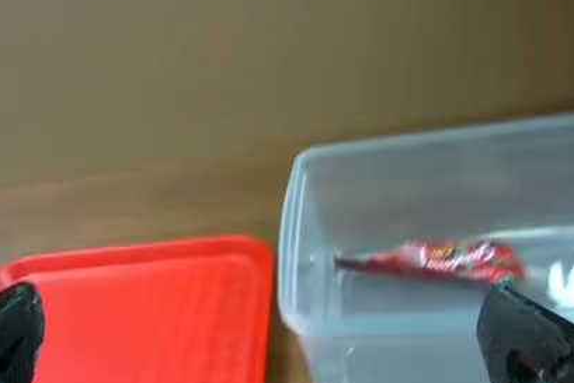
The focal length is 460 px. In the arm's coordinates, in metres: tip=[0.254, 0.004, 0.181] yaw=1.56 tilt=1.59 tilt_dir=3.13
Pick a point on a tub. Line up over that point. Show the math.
Tub: at (490, 162)
Going straight down, the gripper lands: below the image
Error right in the image: about 0.155 m
Error up in the image: about 0.242 m
Image right, in the arm's axes = (cos(yaw), sin(yaw)) = (cos(1.56), sin(1.56)) = (0.011, 1.000)
Image up, in the arm's axes = (-sin(yaw), cos(yaw)) = (-1.000, 0.011)
Move = error right * image right + error up * image up = 0.155 * (0.011, 1.000) + 0.242 * (-1.000, 0.011) = (-0.240, 0.158) m
New position = tip + move = (0.254, 0.004) + (-0.240, 0.158) = (0.014, 0.162) m
Length of the move = sqrt((-0.240)^2 + 0.158^2) = 0.287 m
Lined up to begin with (within 0.02 m)? 0.287 >= 0.02, so no
